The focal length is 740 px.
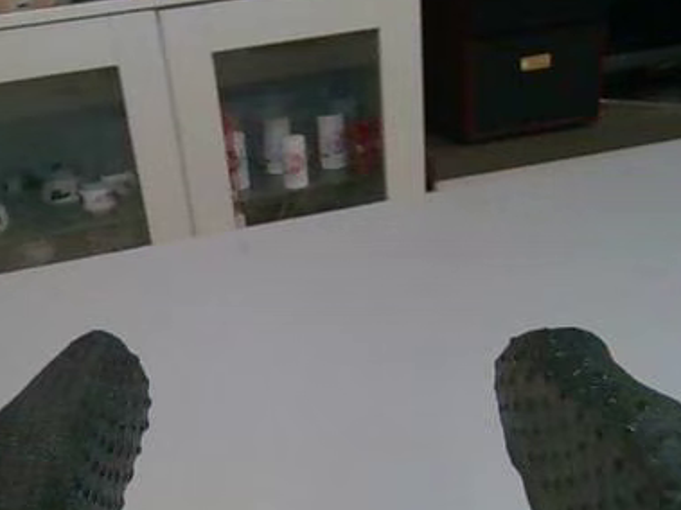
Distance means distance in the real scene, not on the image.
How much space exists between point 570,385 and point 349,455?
0.565 ft

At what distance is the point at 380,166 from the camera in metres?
1.067

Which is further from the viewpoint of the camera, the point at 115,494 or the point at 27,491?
the point at 115,494

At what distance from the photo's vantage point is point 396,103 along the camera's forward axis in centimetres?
102.5

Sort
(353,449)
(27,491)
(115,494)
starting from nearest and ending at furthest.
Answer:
(27,491)
(115,494)
(353,449)

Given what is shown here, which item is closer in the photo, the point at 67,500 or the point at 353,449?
the point at 67,500

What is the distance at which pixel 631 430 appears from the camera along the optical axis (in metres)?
0.073

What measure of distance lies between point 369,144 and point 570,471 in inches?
38.90

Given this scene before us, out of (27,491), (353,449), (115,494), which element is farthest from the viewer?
(353,449)

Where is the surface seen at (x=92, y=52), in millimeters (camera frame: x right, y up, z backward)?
(-306, 249, -882)

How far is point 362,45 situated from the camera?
0.992 metres

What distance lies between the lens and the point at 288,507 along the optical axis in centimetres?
22.3

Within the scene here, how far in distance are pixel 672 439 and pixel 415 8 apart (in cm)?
97.1

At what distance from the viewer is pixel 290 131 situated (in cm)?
102.8

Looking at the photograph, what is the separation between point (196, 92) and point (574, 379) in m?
0.906

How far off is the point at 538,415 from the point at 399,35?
950 mm

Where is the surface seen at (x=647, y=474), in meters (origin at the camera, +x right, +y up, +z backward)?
(0.029, -0.021, -0.069)

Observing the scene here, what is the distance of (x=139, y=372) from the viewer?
0.323 ft

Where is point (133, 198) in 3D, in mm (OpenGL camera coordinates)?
(-284, 78, -975)

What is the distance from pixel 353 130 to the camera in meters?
1.050

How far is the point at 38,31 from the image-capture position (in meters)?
0.855

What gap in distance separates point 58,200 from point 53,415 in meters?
0.951
